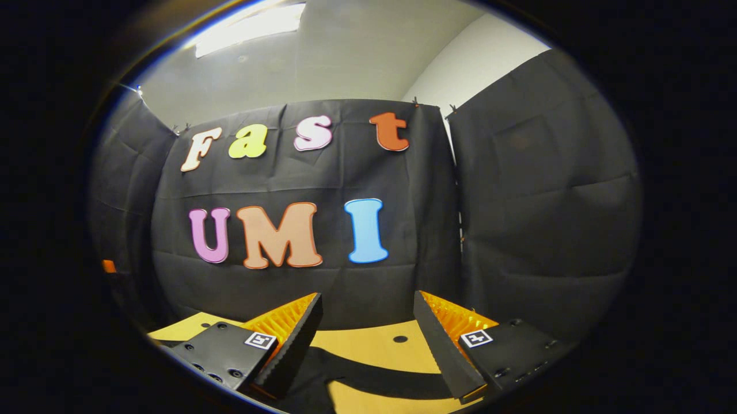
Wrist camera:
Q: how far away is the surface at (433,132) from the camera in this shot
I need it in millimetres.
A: 909 mm
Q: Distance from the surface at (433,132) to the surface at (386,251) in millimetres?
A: 792 mm
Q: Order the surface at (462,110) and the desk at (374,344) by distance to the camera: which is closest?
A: The desk at (374,344)
